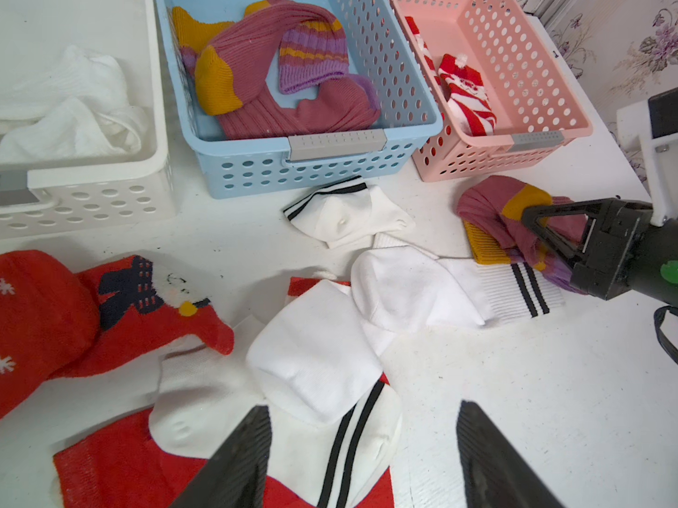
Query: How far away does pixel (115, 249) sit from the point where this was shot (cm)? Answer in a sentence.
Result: It's 25.5 cm away.
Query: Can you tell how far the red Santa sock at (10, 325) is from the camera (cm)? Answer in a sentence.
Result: It's roughly 20.2 cm from the lens.
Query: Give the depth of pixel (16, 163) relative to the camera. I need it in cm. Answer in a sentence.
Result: It's 21.6 cm away.
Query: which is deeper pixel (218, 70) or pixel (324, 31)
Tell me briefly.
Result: Probably pixel (324, 31).
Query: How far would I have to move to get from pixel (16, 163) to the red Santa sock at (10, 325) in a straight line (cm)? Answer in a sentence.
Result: The distance is about 9.4 cm.
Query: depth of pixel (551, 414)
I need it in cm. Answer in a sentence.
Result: It's about 29.6 cm away.
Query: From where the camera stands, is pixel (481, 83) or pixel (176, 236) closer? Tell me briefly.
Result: Pixel (176, 236), it seems.
